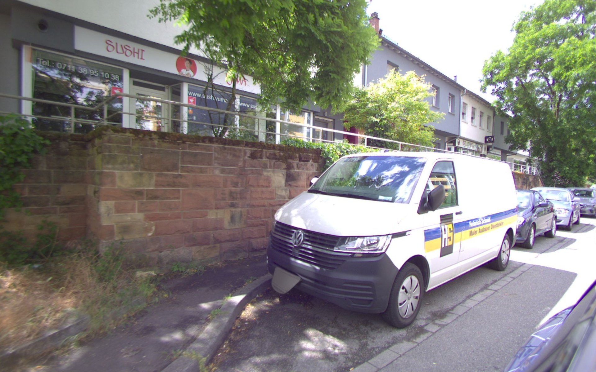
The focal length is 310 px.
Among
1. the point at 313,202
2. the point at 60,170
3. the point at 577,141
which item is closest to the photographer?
the point at 313,202

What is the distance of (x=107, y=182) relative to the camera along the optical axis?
3.78 meters

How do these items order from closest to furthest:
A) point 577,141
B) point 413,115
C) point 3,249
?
point 3,249 → point 413,115 → point 577,141

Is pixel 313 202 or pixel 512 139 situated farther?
pixel 512 139

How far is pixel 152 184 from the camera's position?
162 inches

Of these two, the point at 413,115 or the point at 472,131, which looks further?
the point at 472,131

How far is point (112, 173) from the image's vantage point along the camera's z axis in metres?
3.81

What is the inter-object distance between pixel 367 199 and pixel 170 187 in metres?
2.66

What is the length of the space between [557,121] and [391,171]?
2623cm

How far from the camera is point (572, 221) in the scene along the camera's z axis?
10.5m

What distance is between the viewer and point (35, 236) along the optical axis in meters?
4.35

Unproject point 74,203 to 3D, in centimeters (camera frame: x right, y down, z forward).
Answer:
(-334, 31, 471)

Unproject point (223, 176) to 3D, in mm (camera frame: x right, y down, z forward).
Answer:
(-1096, -82, 4786)

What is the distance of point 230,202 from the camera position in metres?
4.87

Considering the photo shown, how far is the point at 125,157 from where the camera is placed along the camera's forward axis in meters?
3.88

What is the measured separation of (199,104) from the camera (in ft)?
15.3

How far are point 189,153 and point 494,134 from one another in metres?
27.3

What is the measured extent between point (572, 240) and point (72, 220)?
1162 cm

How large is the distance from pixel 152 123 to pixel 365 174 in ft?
20.9

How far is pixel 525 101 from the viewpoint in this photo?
76.5 feet

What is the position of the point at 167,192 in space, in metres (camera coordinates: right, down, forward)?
(-1.75, 0.13, 4.24)

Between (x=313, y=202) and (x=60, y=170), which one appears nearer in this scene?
(x=313, y=202)

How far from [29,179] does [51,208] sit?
0.47 metres
